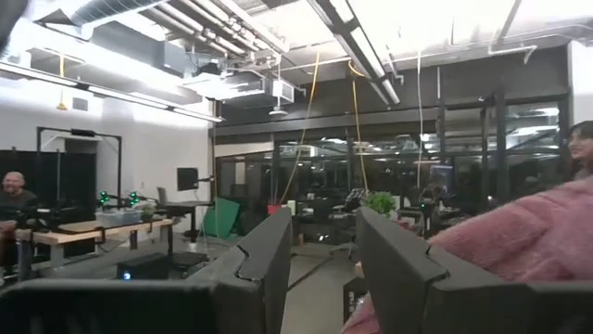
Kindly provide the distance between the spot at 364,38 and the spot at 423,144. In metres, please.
2.86
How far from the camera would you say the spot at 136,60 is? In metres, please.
3.26
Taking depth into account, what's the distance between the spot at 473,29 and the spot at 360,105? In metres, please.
1.81
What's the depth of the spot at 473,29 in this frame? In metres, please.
3.56
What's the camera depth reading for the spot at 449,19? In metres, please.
3.38
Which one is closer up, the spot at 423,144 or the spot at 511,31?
spot at 511,31
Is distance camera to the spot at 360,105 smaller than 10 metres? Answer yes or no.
Yes
